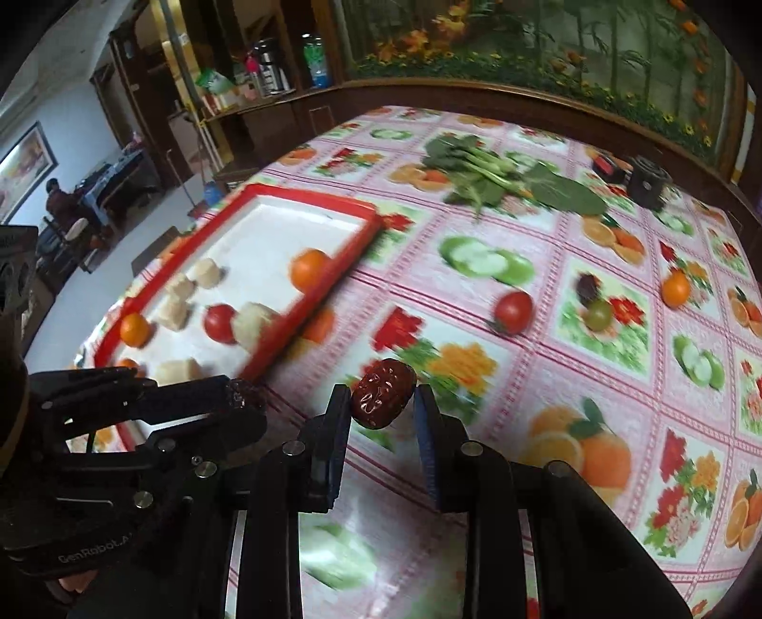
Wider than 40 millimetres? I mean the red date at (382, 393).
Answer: No
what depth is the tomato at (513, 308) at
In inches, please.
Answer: 6.9 inches
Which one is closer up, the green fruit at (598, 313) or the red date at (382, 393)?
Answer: The red date
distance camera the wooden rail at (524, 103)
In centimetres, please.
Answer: 76.5 centimetres
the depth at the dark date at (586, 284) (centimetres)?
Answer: 18.9 centimetres
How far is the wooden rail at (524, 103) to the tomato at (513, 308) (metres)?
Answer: 1.083 metres
